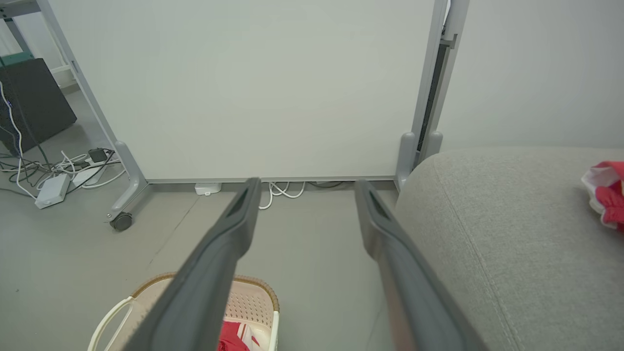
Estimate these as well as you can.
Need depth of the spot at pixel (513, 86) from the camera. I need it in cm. 60.7 cm
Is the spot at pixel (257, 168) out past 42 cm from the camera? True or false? true
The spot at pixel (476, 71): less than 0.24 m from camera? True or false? false
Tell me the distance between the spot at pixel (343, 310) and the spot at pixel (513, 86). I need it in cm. 72.0 cm
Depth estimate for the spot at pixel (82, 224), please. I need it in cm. 82.5 cm
